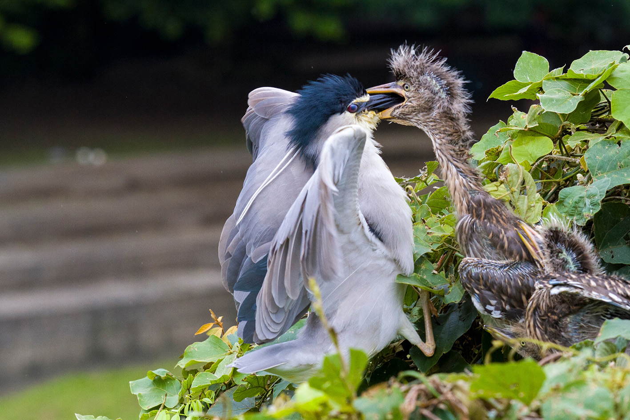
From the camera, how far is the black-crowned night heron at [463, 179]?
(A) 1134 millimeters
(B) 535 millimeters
(A)
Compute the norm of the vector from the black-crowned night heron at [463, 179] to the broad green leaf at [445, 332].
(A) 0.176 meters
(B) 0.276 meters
(A)
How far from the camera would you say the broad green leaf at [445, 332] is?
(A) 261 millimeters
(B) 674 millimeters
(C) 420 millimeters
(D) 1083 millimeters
(D)
